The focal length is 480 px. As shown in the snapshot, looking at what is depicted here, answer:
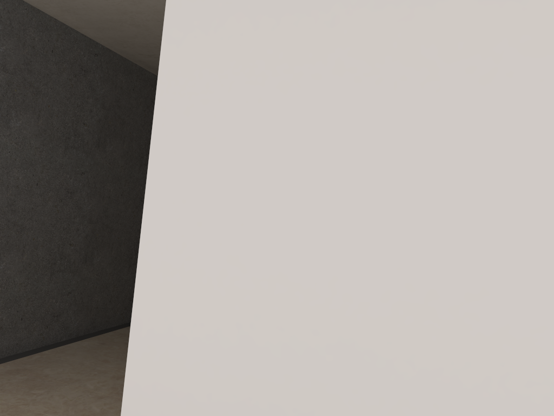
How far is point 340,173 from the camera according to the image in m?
1.56

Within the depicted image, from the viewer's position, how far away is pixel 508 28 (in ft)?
4.65

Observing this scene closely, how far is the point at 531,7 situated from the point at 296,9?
0.72 m

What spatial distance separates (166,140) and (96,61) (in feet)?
8.85

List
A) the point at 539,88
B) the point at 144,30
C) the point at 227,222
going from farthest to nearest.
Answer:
the point at 144,30, the point at 227,222, the point at 539,88

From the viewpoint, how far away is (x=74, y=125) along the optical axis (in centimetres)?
387

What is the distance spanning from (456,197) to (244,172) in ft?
2.29

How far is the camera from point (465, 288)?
142 cm

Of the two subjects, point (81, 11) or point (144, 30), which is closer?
point (81, 11)

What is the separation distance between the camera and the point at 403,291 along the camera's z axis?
1.47 metres

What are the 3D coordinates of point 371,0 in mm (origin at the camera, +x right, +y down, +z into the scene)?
(306, -673, 1555)

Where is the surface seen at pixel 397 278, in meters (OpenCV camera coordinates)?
(0.37, 0.22, 1.48)

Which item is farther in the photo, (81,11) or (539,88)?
(81,11)

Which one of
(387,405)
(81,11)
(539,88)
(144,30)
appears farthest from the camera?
(144,30)

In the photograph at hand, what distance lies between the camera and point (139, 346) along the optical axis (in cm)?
176

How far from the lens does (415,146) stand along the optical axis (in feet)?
4.87

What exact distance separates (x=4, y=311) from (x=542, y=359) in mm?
3382

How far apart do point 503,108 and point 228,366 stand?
3.95ft

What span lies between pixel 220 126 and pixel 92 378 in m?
2.30

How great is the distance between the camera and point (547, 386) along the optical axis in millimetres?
1336

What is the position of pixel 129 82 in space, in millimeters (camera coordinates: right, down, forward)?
(-1373, -1166, 4467)

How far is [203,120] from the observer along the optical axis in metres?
1.73
